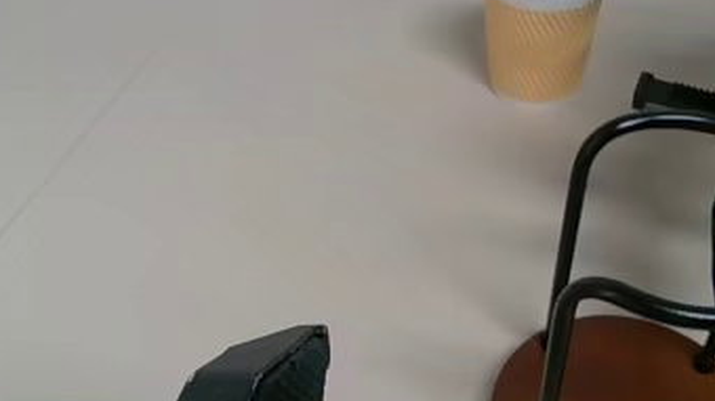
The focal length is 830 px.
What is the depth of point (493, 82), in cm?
47.6
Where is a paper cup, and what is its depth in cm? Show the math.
Pixel: (543, 34)
Endpoints: (486, 8), (598, 8)
Size in the image = 598 − 486 = 112 px
True size ≈ 5.9 cm
Distance = focal length × true size ÷ size in the image = 830 × 5.9 ÷ 112 = 43.7 cm
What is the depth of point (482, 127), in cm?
45.4
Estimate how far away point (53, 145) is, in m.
0.459
